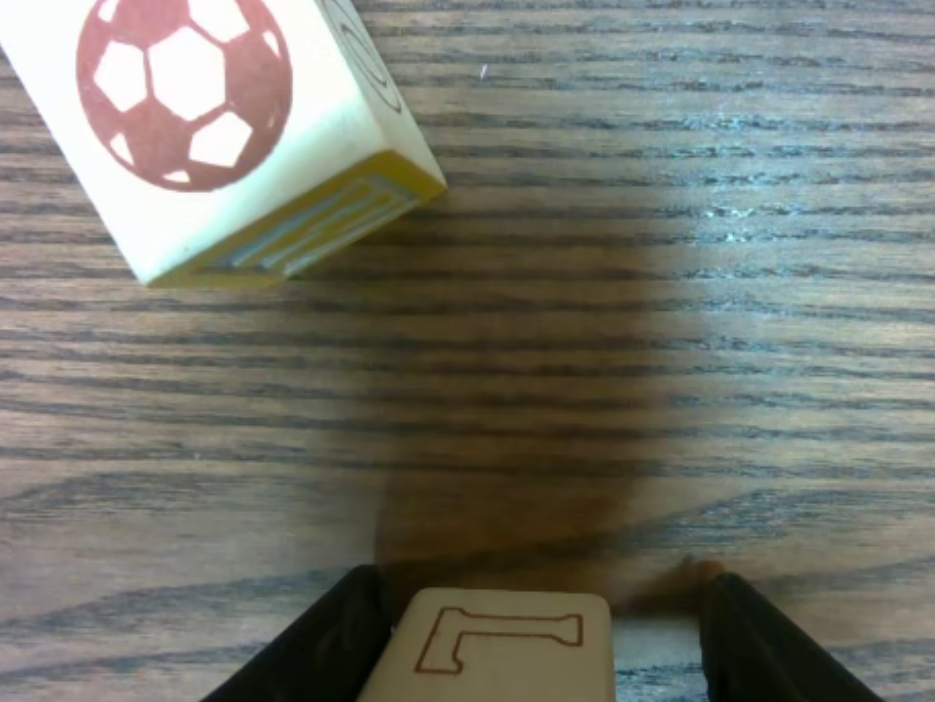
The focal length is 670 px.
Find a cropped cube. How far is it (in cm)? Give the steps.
Position in the image: (498, 657)
Opposite edges: (379, 661), (612, 661)
Span in the image = 612 - 379 = 233 px
Actual span ≈ 2.8 cm
Depth = focal length × actual span / span in the image = 670 × 2.8 / 233 = 8.1 cm
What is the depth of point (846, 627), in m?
0.099
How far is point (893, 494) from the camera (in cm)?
9.6
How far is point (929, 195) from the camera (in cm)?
9.1
